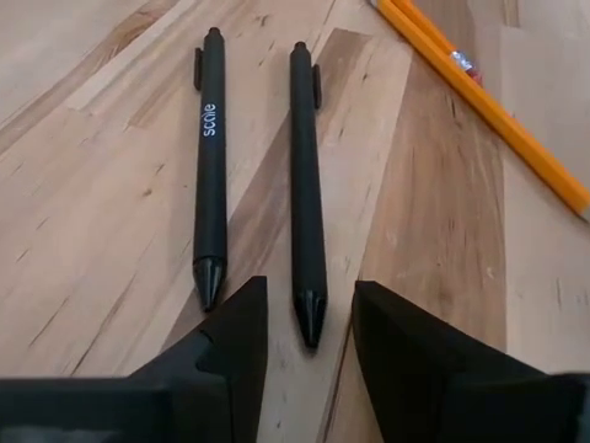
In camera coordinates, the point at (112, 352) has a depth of 99 mm.
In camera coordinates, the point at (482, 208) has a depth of 142 mm.
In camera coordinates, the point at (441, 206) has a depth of 141 mm.
